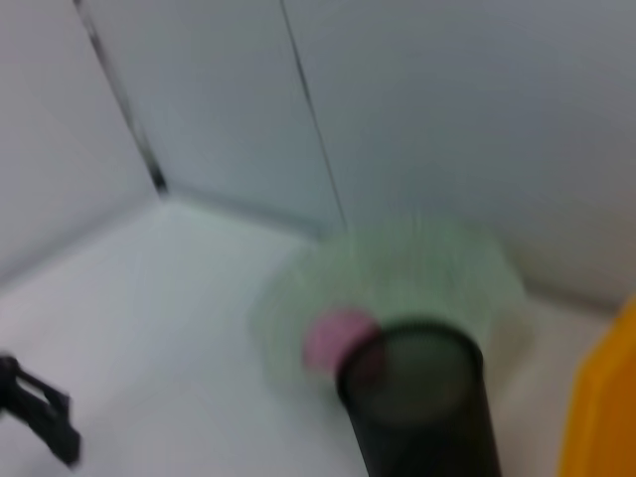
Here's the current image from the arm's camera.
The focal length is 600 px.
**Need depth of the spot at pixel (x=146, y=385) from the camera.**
578 mm.

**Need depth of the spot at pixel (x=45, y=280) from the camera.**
850 mm.

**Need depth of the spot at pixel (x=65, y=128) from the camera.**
855 mm.

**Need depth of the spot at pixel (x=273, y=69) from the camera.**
617 mm.

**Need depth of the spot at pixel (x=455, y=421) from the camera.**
311 mm.

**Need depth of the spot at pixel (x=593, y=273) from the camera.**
468 mm.

